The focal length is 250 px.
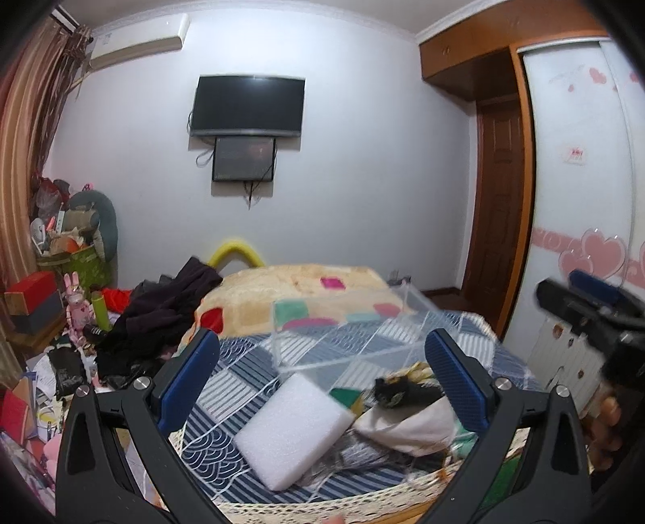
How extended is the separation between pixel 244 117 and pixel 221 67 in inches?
18.87

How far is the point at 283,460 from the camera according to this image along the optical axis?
0.563 feet

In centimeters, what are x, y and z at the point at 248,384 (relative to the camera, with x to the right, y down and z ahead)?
(-10.6, 17.6, 30.9)

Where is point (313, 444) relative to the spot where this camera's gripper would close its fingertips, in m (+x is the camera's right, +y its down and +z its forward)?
(-0.008, 0.133, 0.050)

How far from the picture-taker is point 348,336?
1.373ft

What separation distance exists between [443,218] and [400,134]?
0.862m

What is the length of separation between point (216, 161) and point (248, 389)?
55.92 inches

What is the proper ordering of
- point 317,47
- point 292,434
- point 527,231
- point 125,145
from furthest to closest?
point 317,47 > point 125,145 > point 527,231 > point 292,434

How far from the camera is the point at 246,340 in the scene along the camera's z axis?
398mm

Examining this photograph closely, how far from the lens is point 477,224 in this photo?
2033 millimetres

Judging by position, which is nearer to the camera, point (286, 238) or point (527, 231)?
point (527, 231)

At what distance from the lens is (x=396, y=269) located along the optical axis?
6.730ft

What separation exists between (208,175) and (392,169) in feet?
4.387

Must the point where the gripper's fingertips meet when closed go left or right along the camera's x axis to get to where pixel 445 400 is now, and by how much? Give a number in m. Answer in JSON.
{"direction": "right", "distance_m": 0.115}

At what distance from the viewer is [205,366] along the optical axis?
0.290ft

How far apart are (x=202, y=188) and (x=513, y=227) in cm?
240.4

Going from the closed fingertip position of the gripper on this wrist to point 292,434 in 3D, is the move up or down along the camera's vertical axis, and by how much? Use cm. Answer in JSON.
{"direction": "down", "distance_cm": 12.9}

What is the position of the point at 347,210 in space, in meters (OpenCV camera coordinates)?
(0.177, -0.360, 1.769)

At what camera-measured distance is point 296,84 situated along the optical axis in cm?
134.3

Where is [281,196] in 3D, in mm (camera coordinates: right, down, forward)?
(-277, -424, 1599)

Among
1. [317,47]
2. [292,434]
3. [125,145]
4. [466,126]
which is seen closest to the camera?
[292,434]

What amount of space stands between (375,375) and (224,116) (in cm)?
159.1

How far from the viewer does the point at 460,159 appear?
1966 millimetres

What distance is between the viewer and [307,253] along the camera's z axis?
1766 mm

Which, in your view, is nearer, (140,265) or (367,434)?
(367,434)

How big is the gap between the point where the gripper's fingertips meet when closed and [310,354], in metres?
0.274

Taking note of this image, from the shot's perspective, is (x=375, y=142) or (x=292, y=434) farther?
(x=375, y=142)
